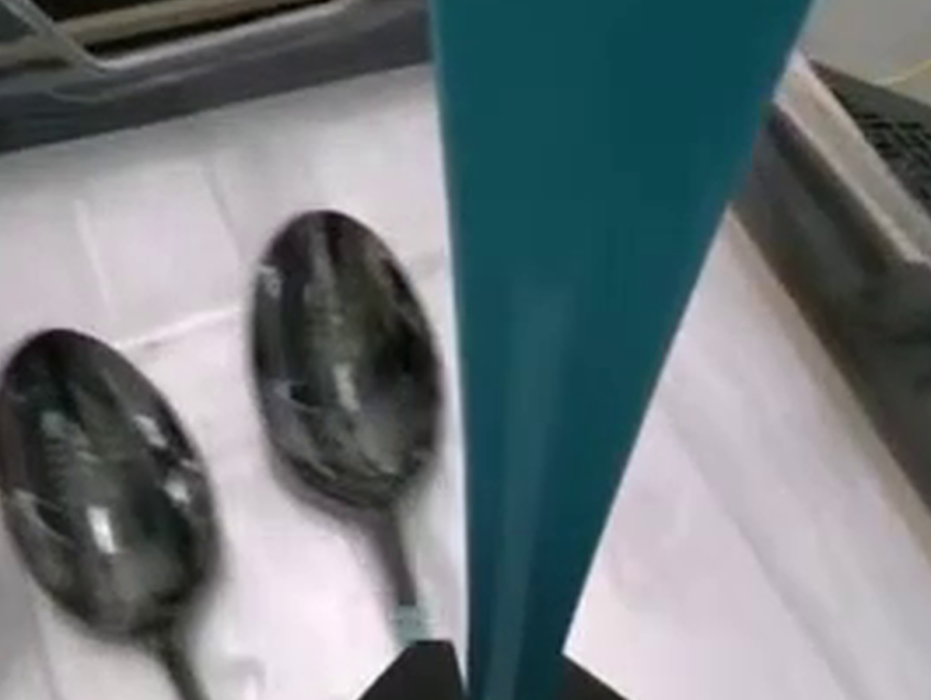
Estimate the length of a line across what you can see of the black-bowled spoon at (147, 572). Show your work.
Physical span ≈ 3.3 cm
Endpoints: (69, 612), (216, 538)
Apparent span = √((216 - 69)² + (612 - 538)²) = 165 px
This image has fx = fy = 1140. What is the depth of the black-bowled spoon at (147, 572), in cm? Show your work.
Distance from the camera = focal length × physical span / apparent span = 1140 × 3.3 / 165 = 22.8 cm
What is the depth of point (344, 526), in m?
0.250
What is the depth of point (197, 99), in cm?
31.7
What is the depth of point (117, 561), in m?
0.226
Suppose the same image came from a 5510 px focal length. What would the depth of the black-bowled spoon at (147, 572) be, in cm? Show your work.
Distance from the camera = focal length × physical span / apparent span = 5510 × 3.3 / 165 = 110.2 cm
